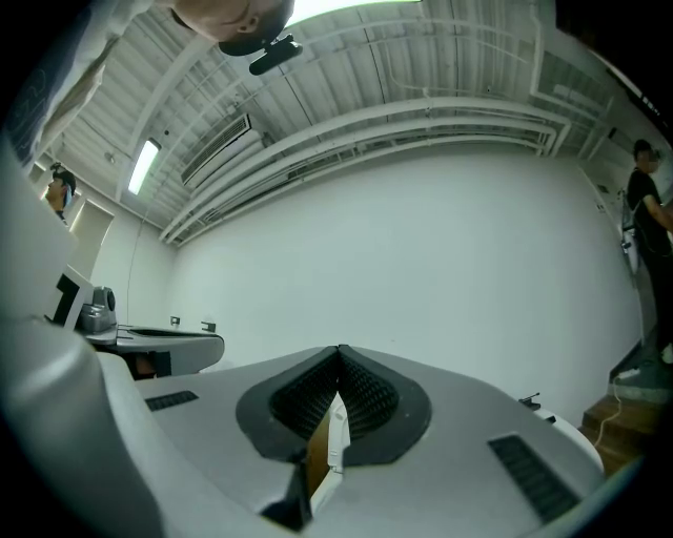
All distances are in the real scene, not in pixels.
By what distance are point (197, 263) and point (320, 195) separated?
2.109 m

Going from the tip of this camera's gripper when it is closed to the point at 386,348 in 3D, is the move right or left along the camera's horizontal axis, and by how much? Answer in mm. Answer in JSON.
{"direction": "right", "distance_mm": 272}

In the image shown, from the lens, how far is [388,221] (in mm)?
1087

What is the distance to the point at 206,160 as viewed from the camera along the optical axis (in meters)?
1.157

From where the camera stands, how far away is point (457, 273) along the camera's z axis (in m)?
0.801

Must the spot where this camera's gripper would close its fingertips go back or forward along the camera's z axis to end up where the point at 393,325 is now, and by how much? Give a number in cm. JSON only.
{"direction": "forward", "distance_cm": 73.0}

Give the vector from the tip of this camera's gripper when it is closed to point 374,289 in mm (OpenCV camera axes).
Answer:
(229, 76, 844)

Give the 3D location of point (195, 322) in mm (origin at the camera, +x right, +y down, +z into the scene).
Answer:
(-1735, 651, 1487)

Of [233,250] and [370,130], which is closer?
[370,130]

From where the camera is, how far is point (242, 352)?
1.112m

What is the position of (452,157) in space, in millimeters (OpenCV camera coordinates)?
(1045, -1021, 1092)

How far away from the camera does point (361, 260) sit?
41.38 inches

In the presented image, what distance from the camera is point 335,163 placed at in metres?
1.364

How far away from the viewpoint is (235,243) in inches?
65.70

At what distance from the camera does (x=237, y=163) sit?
1.276 m

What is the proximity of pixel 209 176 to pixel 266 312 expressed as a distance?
1655 mm

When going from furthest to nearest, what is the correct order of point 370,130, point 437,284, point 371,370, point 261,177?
point 261,177 → point 370,130 → point 437,284 → point 371,370

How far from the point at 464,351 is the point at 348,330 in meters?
0.658

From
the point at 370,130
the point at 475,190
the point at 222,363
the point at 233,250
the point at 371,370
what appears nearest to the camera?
the point at 371,370

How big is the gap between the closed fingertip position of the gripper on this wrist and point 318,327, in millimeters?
945

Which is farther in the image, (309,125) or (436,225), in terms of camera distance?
(309,125)

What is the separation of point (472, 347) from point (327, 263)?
3.388 feet

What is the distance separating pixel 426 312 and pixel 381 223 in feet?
2.198

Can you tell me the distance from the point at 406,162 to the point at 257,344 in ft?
6.610

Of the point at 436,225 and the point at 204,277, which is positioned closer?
the point at 436,225

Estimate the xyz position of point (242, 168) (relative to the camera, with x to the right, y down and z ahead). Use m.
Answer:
(-0.934, -0.973, 1.263)

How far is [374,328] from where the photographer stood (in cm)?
86.6
